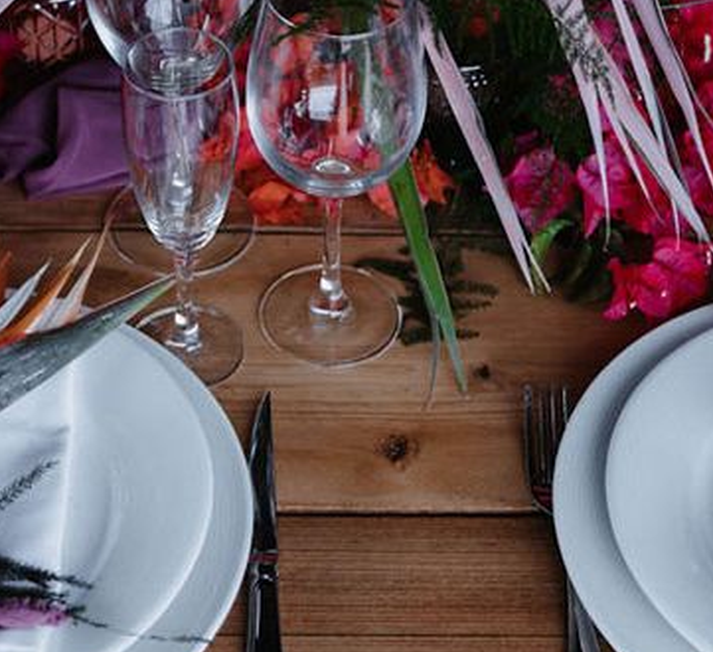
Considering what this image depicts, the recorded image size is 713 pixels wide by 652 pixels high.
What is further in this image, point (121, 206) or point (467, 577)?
point (121, 206)

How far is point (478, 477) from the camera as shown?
93 centimetres

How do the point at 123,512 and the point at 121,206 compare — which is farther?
the point at 121,206

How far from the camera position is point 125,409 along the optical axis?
90cm

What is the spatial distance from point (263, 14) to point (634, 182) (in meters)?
0.28

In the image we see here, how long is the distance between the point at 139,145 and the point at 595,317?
0.30 metres

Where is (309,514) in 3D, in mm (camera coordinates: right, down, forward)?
(-25, 99, 914)

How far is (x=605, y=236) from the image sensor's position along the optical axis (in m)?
1.01

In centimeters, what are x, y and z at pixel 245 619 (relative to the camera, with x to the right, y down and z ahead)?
(-5, 14, 86)

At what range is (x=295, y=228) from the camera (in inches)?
42.5

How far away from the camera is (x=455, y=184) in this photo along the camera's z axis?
3.48ft

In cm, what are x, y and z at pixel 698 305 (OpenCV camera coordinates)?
(20, -1, 103)

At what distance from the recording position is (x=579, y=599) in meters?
0.85

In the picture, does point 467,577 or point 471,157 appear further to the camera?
point 471,157

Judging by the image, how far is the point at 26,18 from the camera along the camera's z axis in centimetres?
112

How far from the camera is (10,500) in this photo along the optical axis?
0.84 m

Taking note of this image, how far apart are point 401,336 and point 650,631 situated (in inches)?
10.2

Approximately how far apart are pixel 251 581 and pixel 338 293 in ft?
0.71

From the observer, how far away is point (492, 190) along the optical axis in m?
0.95

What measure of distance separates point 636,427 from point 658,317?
0.40ft

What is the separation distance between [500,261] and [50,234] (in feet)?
0.90
